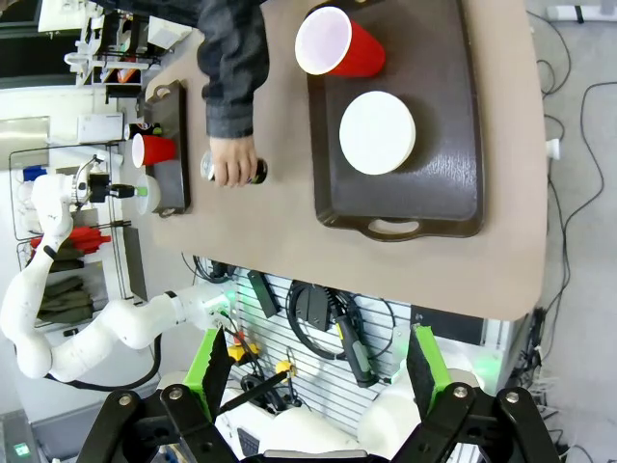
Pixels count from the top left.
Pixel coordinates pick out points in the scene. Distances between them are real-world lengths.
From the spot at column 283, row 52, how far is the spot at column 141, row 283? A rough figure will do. approx. 423 centimeters
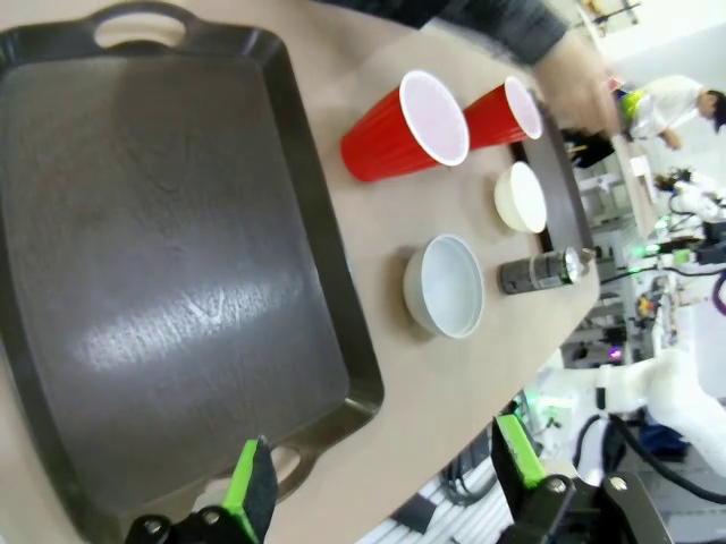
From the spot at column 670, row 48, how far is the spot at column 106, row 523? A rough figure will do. approx. 435 centimeters
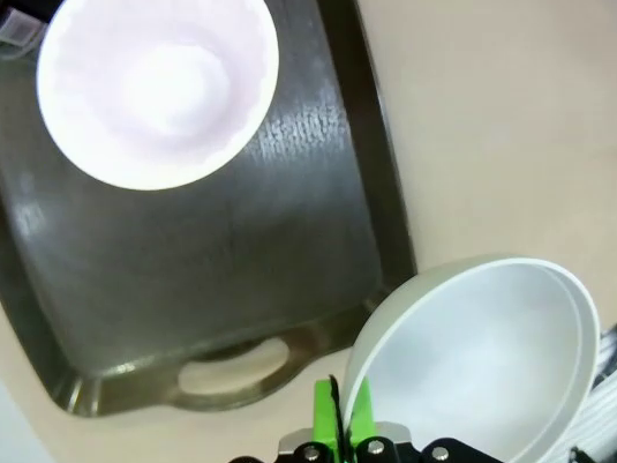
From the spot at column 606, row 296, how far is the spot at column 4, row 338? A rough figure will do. approx. 56 centimeters
